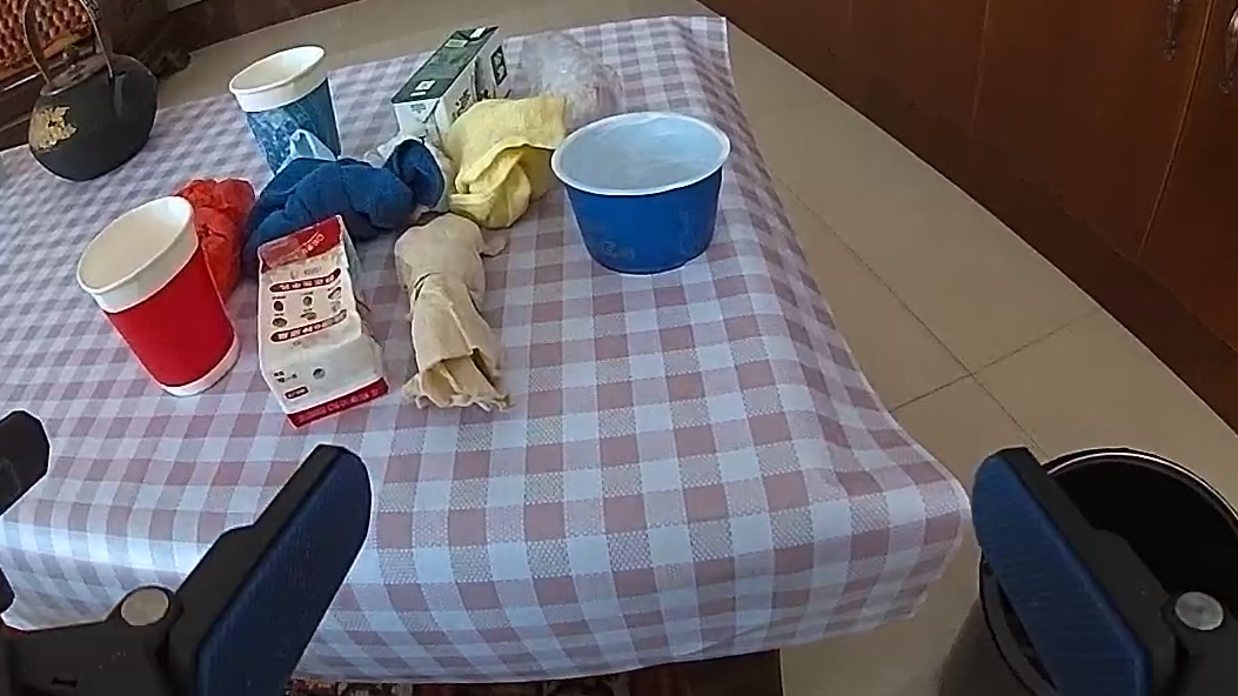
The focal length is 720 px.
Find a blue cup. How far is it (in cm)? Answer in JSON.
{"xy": [280, 92], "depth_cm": 40.7}
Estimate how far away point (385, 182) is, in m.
0.374
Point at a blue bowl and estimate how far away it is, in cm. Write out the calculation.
Position in the image: (626, 220)
Edge pixels: (567, 192), (718, 192)
Size in the image = 718 - 567 = 151 px
Physical size ~ 7.1 cm
Distance = focal length * physical size / size in the image = 720 * 7.1 / 151 = 33.9 cm
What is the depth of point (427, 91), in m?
0.430
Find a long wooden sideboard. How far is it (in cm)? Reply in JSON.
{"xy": [1220, 34], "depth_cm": 62.5}
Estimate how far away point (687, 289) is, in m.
0.343
